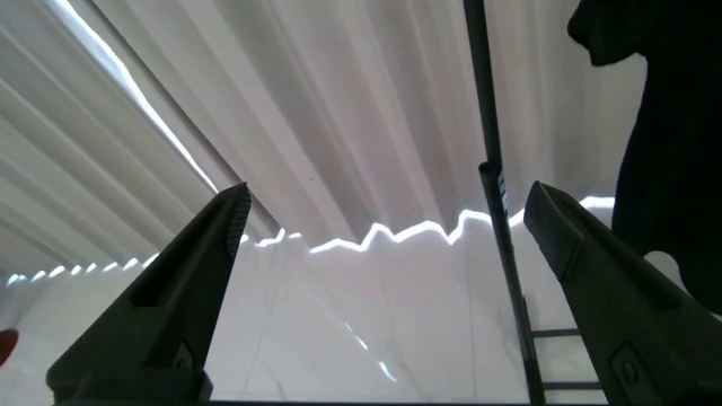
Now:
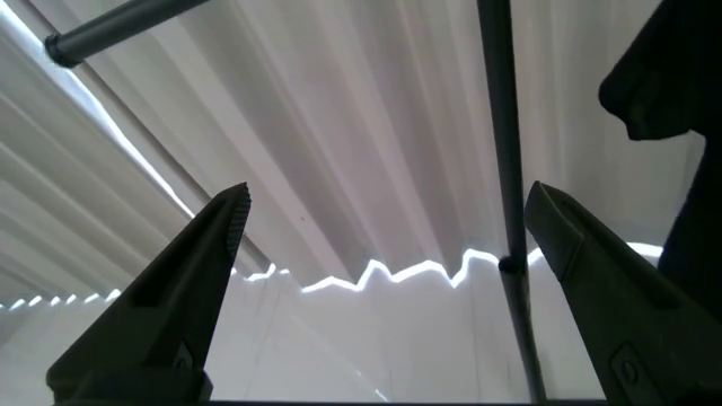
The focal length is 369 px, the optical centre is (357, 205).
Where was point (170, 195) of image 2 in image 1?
[191, 164]
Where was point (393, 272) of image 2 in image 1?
[394, 232]
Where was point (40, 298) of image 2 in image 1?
[61, 268]
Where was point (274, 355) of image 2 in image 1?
[285, 309]
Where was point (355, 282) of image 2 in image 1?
[359, 243]
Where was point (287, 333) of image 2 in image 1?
[296, 289]
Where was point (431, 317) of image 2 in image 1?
[430, 271]
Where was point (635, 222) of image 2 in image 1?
[616, 181]
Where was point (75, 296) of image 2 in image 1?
[95, 264]
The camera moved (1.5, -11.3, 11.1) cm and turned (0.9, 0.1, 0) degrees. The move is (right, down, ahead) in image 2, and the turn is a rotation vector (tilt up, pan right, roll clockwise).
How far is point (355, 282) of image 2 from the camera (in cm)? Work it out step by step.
In image 1: (359, 243)
Lens distortion: small
Without the rotation = (359, 243) rotated by (-0.9, -0.1, 0) degrees = (358, 249)
Disparity in y = 249 - 282 = -33 px
Pixels from centre = 249 - 205 = 44 px
Depth = (focal length * move down - pixels from centre * move ahead) / disparity = (369 * (-11.3) - 44 * 11.1) / (-33) = (-4169.7 - 488.4) / (-33) = -4658.1 / (-33) = 141.2 cm
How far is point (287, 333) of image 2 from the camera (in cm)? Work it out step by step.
In image 1: (296, 289)
Lens distortion: small
Without the rotation = (296, 289) rotated by (-0.9, -0.1, 0) degrees = (295, 295)
Disparity in y = 295 - 333 = -38 px
Pixels from centre = 295 - 205 = 90 px
Depth = (focal length * move down - pixels from centre * move ahead) / disparity = (369 * (-11.3) - 90 * 11.1) / (-38) = (-4169.7 - 999) / (-38) = -5168.7 / (-38) = 136.0 cm
